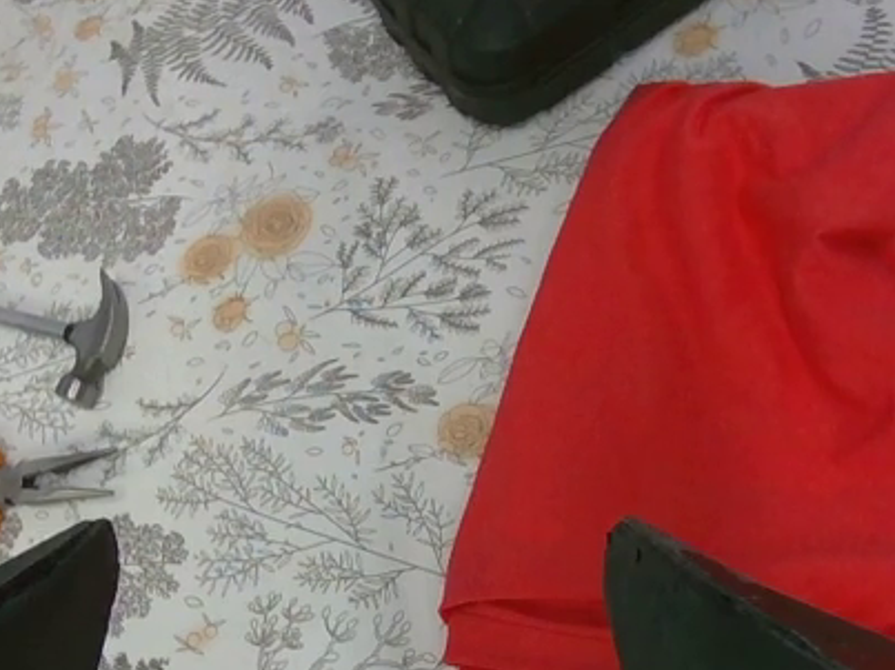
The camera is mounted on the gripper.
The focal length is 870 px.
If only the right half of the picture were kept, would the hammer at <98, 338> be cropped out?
yes
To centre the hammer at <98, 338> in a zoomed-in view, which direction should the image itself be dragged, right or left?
right
